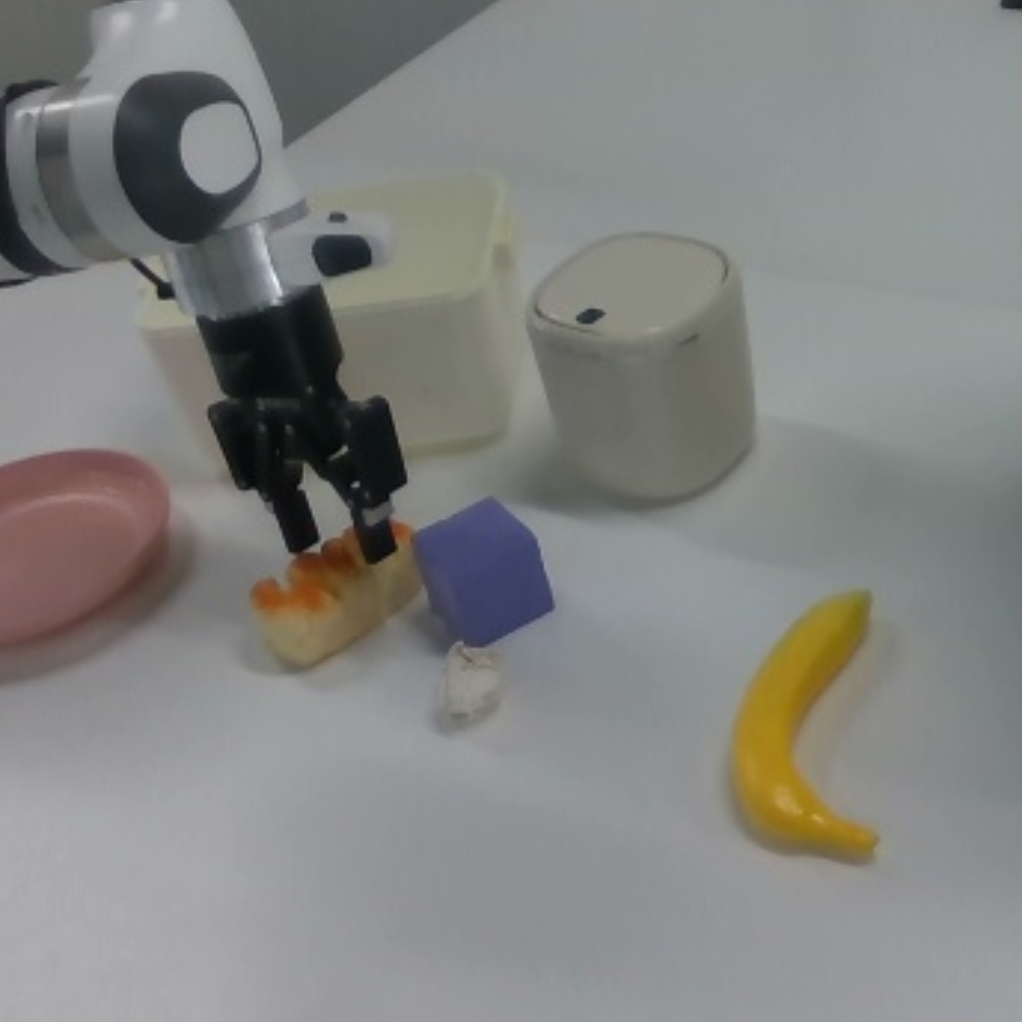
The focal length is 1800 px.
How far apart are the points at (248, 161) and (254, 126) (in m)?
0.046
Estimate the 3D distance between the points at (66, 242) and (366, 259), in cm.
17.2
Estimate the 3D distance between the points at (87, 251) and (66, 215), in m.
0.026
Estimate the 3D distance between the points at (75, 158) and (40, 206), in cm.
3.4
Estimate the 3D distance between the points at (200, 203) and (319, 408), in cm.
17.0
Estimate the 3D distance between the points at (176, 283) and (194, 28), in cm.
14.9
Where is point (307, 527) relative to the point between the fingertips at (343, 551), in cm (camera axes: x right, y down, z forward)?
-2.8, -1.3, 2.1
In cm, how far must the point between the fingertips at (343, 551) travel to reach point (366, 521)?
5.1
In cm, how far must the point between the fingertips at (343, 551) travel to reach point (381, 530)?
5.2
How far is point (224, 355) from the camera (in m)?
1.054
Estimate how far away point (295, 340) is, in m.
1.055
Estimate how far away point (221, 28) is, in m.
1.005
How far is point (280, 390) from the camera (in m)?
1.057
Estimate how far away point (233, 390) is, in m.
1.061
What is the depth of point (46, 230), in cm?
93.0
